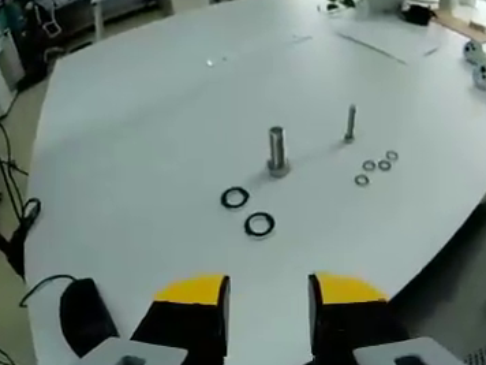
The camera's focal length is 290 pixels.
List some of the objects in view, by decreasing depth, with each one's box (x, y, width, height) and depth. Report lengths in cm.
1. large metal bolt: [268, 126, 21, 52], 37.5 cm
2. black computer mouse: [60, 278, 57, 79], 22.0 cm

